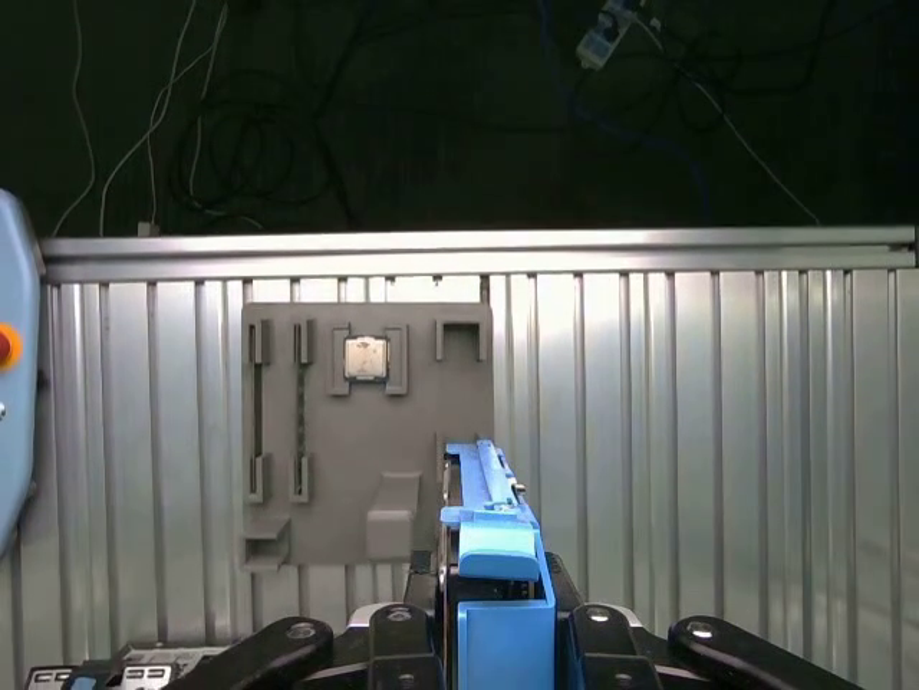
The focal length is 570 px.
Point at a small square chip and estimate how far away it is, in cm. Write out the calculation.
Position in the image: (368, 357)
Opposite edges: (366, 337), (366, 381)
Size in the image = 381 - 337 = 44 px
Real size: about 3.6 cm
Distance from the camera = focal length * real size / size in the image = 570 * 3.6 / 44 = 46.6 cm
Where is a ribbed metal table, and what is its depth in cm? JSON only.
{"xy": [691, 433], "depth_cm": 48.5}
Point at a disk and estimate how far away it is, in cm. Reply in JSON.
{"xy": [484, 490], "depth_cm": 16.8}
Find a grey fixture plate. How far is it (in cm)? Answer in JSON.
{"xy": [329, 496], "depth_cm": 46.7}
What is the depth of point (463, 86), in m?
1.288
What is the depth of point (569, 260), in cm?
48.0
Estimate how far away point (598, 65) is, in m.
1.297
